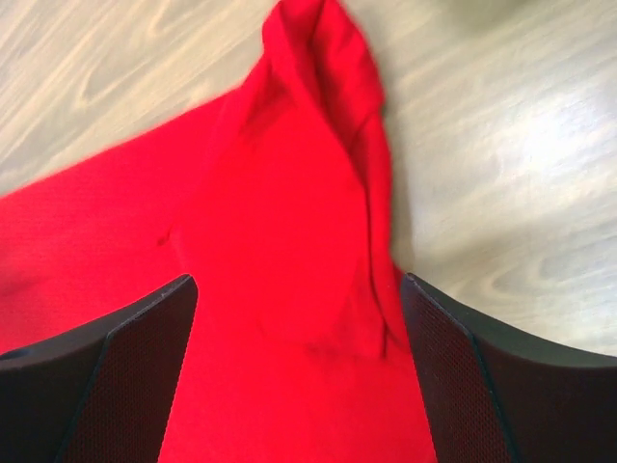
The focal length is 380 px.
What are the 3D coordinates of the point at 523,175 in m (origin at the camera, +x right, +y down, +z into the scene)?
(0.113, -0.031, 0.200)

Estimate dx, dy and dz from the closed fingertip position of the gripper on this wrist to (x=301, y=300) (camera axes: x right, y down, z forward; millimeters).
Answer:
(-1, 27, 116)

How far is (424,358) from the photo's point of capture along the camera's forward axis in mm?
120

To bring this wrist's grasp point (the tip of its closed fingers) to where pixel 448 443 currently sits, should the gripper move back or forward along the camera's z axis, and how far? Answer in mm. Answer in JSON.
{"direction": "back", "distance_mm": 48}

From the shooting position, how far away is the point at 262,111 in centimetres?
25.6

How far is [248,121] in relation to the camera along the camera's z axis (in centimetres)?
26.1

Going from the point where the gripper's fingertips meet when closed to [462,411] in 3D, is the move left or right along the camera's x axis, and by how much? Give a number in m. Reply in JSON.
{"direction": "right", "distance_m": 0.043}

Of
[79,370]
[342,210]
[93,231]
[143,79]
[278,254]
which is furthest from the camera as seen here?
[93,231]

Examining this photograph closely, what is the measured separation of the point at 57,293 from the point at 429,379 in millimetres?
417

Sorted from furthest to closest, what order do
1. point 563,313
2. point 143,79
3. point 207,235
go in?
point 143,79
point 207,235
point 563,313

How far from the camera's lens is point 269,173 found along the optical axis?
266 millimetres

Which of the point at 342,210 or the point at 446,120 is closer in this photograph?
the point at 446,120

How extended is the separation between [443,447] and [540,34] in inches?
7.95

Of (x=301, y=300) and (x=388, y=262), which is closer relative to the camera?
(x=388, y=262)

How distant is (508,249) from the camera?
205 millimetres

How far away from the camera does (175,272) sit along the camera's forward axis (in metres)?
0.317

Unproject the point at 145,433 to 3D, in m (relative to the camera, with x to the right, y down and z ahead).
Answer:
(-0.046, 0.056, 0.104)

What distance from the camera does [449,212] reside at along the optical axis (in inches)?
8.58

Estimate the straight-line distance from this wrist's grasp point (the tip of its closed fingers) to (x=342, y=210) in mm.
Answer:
105

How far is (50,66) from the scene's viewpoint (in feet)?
1.256

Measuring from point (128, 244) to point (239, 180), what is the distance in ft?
0.453

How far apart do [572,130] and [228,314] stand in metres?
0.251

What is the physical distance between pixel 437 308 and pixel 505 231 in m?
0.122

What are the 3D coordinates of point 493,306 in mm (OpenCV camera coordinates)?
(102, 41, 211)

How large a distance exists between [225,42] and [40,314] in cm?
35.9

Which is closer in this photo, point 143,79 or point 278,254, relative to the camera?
point 278,254

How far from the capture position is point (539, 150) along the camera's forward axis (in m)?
0.196
